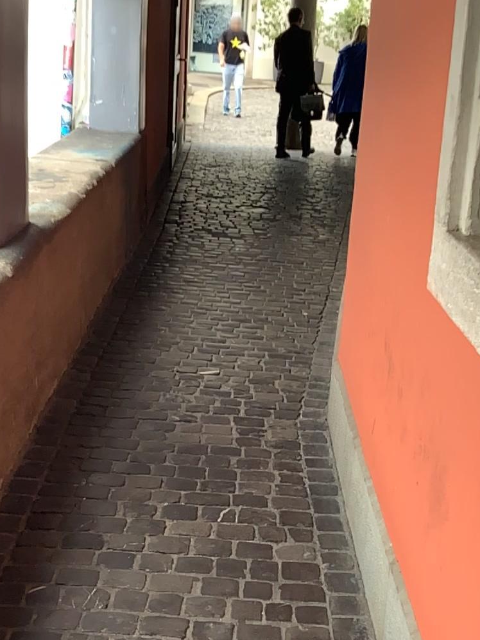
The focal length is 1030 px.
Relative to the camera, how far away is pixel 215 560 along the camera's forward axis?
8.49 ft

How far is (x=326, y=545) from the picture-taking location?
8.84ft

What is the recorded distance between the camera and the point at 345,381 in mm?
3196

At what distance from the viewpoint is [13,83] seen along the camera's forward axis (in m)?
3.03

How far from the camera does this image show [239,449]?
3.30 metres

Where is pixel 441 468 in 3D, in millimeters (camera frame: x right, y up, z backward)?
(379, -279, -1904)

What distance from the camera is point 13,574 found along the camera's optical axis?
2.46 metres

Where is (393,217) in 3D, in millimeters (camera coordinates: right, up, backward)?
(439, 290, -2954)

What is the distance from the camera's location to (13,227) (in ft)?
10.4

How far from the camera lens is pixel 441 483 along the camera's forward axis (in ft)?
6.20

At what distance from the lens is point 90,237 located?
4.30 metres

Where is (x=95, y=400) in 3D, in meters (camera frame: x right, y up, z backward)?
(-0.51, -0.29, -3.63)
